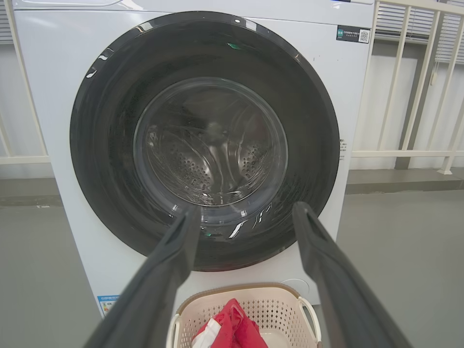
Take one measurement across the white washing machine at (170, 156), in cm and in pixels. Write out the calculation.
True size: about 57.1 cm
Edge pixels: (50, 156), (349, 156)
Size in pixels = 349 - 50 = 299 px
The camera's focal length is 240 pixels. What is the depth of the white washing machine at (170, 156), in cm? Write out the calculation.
Distance from the camera = focal length * true size / size in pixels = 240 * 57.1 / 299 = 45.8 cm
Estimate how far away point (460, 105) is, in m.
1.466
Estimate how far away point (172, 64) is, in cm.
37.2
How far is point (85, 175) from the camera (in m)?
0.397
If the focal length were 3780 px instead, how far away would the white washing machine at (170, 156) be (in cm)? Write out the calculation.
Distance from the camera = focal length * true size / size in pixels = 3780 * 57.1 / 299 = 721.9 cm
